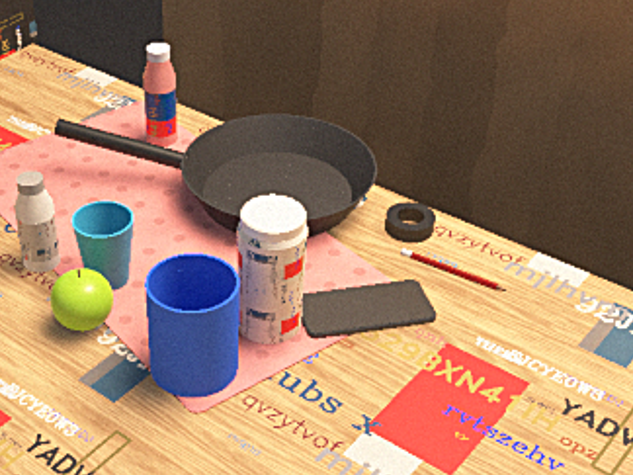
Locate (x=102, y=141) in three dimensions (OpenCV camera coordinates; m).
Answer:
(-0.268, -0.122, 1.261)

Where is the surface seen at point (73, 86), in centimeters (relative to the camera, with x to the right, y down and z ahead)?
(-36.0, -22.5, 149.0)

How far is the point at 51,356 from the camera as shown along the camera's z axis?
3.382 feet

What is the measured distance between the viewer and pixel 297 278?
1.021m

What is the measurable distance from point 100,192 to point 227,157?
0.175 meters

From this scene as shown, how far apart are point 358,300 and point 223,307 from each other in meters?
0.221

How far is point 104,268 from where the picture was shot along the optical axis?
1.091 m

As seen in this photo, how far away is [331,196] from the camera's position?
4.206 feet

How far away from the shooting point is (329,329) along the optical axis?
1077 mm

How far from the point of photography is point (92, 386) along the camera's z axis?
100.1 centimetres

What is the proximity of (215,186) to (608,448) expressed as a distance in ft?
1.859

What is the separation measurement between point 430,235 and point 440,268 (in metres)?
0.064

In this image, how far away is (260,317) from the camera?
103.5 cm

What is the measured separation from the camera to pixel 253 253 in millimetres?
990
